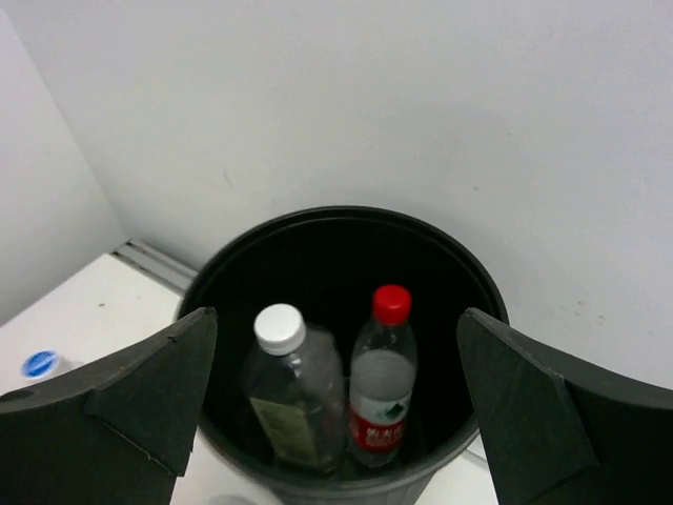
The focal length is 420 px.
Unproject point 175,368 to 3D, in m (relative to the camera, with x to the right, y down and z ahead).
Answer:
(-0.045, 0.030, 0.110)

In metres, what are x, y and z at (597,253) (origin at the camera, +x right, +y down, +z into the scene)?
(0.199, -0.004, 0.322)

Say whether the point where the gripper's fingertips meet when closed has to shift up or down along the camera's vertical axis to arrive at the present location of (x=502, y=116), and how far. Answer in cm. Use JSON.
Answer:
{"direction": "up", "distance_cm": 12.5}

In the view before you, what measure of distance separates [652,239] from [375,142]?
22.8cm

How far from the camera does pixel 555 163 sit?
299 mm

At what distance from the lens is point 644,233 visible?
294 millimetres

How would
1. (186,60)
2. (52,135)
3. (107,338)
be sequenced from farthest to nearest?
1. (52,135)
2. (107,338)
3. (186,60)

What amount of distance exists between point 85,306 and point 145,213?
0.188 m

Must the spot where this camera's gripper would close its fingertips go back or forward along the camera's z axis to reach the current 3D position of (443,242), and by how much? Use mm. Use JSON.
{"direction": "forward", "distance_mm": 200}

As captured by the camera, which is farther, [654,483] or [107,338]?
[107,338]

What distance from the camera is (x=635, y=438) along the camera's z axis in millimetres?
61

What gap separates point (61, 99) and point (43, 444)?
0.778 metres

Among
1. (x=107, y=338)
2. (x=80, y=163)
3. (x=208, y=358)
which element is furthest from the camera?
(x=80, y=163)

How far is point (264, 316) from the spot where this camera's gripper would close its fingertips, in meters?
0.198

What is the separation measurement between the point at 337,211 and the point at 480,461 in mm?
337

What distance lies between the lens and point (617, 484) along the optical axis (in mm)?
66

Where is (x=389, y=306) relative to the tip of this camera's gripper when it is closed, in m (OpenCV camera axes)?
(0.034, 0.012, 0.136)

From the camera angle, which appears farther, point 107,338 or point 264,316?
point 107,338

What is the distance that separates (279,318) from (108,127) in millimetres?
498

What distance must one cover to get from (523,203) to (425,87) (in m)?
0.120

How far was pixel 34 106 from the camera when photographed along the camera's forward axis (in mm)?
661

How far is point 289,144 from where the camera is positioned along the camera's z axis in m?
0.435

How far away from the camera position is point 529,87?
27.7 cm

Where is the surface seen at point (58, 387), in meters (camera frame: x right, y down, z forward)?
(-0.055, 0.025, 0.079)

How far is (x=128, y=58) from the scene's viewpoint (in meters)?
0.498

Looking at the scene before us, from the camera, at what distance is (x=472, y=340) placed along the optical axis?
0.132 metres
